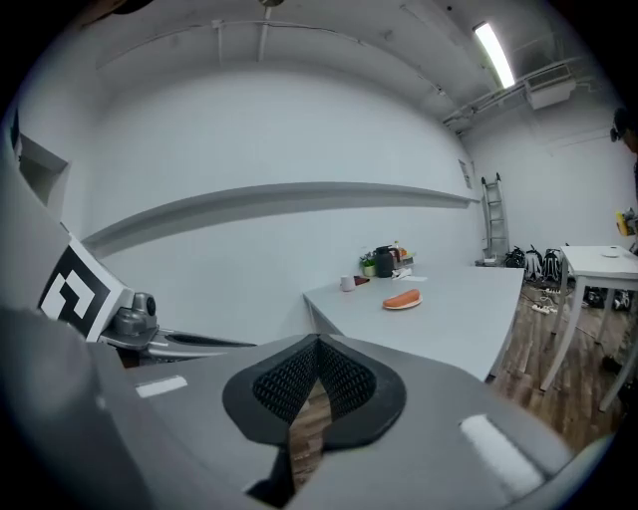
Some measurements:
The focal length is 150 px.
> Straight-line distance, the spot at (430, 348) to the food located at (403, 297) in centimetres?
Approximately 26.8 centimeters
> Straight-line distance, the spot at (387, 211) to the spot at (437, 274) in centimetres?
Approximately 73.8 centimeters
> Straight-line distance, the spot at (430, 193) to the spot at (320, 242) in centimetres?
Approximately 149.5 centimeters
> Straight-line distance, the spot at (392, 240) to the spot at (368, 329) in centimetres?
Approximately 106.6 centimeters
> Depth reading at the food located at (403, 297) in centimetres?
Approximately 54.4 centimeters
> Give the depth of the spot at (437, 274) relative to the camera. In centimetres, please.
Approximately 79.2 centimeters
> How far back from the lens is the spot at (430, 193) in centimetres?
Approximately 147.2 centimeters
